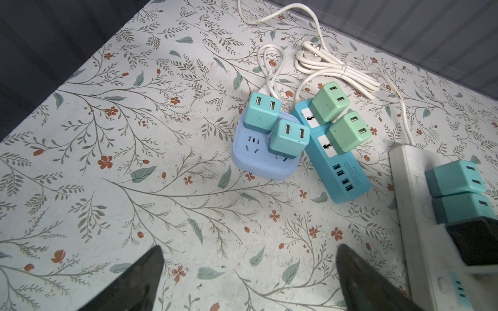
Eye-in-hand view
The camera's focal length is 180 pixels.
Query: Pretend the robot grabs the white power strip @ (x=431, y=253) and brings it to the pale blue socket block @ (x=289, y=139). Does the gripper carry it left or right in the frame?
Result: Left
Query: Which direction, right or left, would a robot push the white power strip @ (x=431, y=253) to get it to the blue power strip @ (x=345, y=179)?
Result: Left
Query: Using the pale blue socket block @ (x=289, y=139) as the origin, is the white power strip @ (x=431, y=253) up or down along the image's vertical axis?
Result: Down
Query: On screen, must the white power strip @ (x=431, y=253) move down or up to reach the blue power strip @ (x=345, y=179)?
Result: Up
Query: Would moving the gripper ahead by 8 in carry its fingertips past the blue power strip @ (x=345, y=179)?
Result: Yes
